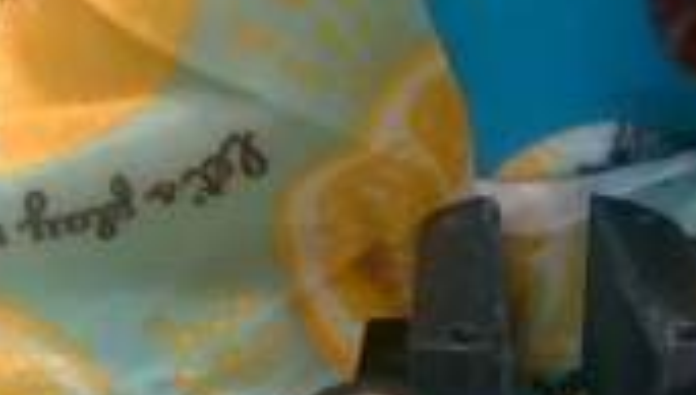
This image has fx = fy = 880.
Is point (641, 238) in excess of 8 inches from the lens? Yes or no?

no

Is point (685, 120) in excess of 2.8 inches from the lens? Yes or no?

yes

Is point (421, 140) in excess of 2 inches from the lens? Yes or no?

yes

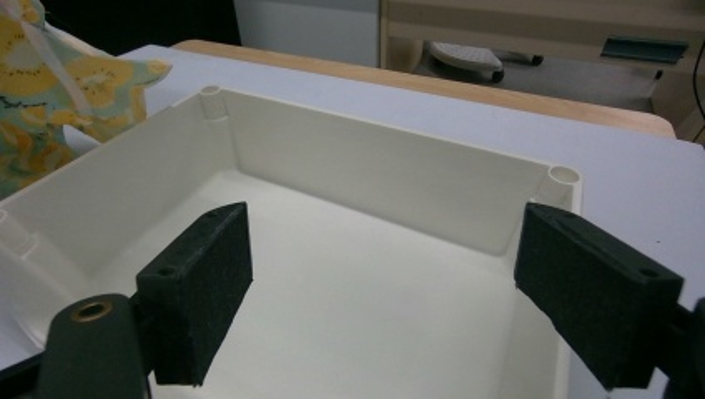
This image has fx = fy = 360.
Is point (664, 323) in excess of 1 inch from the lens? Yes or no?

yes

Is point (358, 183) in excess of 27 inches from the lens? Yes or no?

no

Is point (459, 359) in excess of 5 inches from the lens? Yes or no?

yes

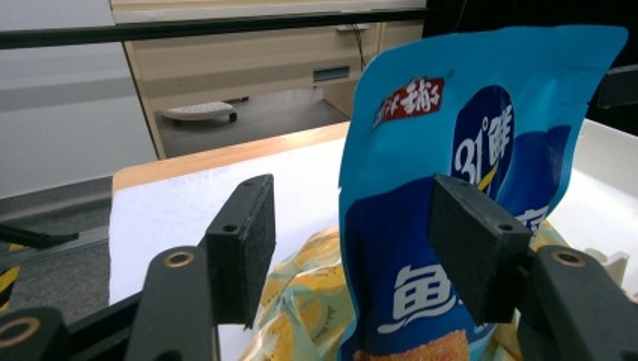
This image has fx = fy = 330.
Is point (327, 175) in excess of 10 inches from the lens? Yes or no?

yes

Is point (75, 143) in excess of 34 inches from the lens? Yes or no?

yes

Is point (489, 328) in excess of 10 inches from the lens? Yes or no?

no

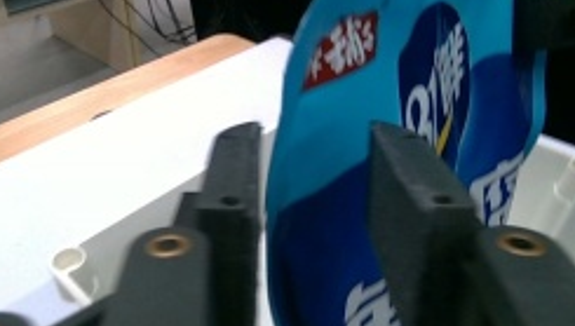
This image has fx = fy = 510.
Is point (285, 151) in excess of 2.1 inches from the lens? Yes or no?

yes

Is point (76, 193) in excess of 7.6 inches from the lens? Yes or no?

yes

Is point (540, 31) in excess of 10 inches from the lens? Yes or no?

no

